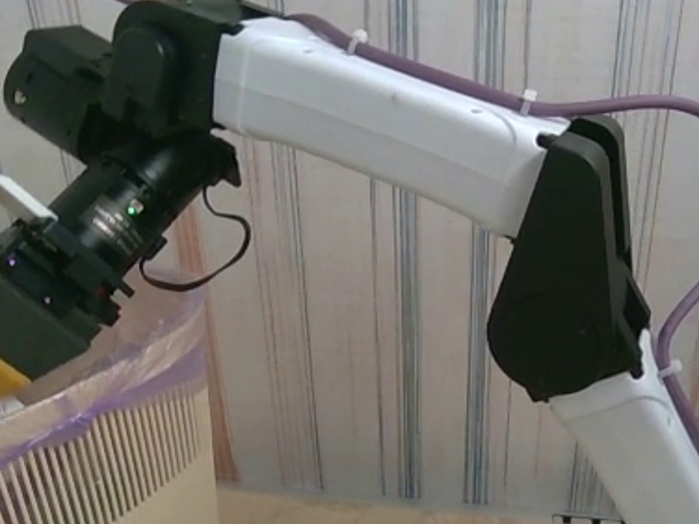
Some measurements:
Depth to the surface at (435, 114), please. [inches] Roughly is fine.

Somewhere near 14 in.

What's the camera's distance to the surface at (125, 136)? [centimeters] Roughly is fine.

44 cm from the camera.

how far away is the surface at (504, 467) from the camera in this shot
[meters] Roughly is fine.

0.77 m from the camera.

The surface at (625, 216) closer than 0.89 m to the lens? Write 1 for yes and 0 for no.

1

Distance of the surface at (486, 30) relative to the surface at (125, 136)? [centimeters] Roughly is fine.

About 33 cm.

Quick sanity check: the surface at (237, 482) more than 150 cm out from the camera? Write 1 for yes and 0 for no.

0

